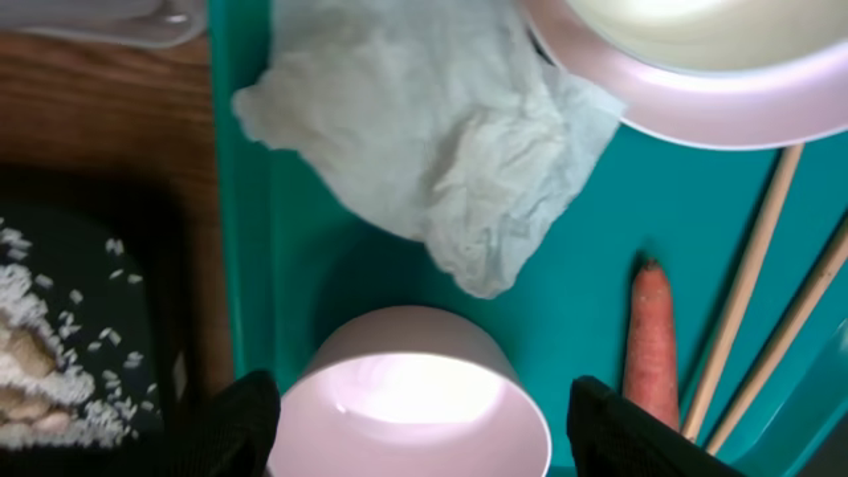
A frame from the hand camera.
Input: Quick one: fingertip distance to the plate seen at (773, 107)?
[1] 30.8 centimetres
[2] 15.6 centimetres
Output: 2
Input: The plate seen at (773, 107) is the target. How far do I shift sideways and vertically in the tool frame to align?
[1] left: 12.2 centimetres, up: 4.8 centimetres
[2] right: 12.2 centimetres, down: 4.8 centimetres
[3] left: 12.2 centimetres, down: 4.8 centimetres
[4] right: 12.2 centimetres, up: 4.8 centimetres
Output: 4
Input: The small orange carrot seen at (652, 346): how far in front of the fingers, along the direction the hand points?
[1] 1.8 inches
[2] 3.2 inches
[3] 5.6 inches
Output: 2
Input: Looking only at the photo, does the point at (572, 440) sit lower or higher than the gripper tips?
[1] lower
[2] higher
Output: 1
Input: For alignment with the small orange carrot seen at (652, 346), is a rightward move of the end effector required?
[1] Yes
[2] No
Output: 1
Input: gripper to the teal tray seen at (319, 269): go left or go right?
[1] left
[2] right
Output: 1
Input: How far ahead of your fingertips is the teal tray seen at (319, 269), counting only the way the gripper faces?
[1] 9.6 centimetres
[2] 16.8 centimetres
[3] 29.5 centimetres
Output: 1
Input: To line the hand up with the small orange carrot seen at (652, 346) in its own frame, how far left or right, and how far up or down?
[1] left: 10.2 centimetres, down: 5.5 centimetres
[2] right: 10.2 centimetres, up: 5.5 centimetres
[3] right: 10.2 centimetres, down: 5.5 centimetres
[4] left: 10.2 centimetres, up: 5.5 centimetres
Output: 3
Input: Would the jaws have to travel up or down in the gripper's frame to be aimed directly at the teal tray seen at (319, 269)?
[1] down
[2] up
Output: 1
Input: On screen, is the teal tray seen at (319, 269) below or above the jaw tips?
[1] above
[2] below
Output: 1
